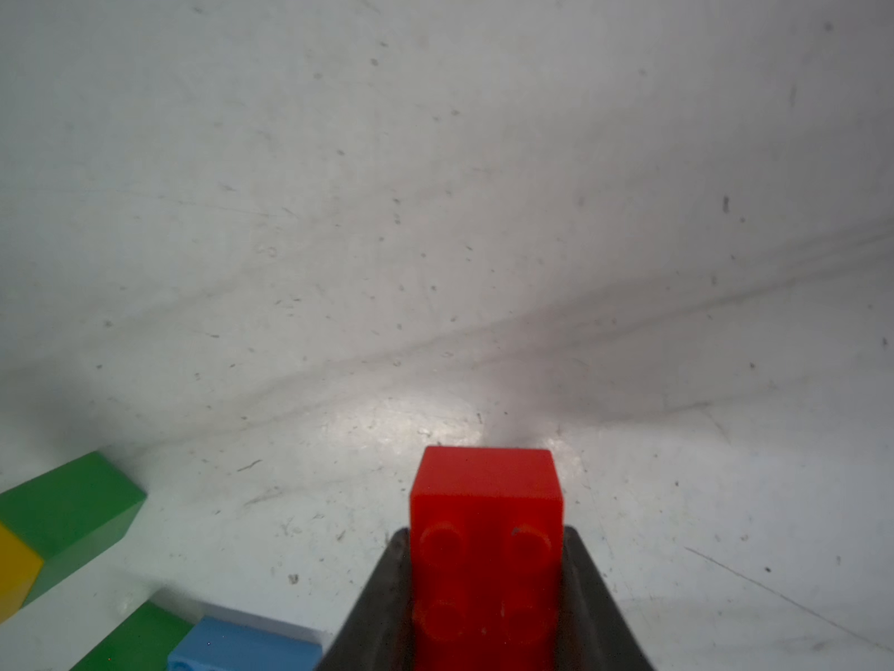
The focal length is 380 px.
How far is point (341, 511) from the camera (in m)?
0.160
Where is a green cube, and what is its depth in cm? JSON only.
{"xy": [70, 511], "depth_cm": 15.2}
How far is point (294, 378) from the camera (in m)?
0.149
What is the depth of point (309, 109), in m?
0.128
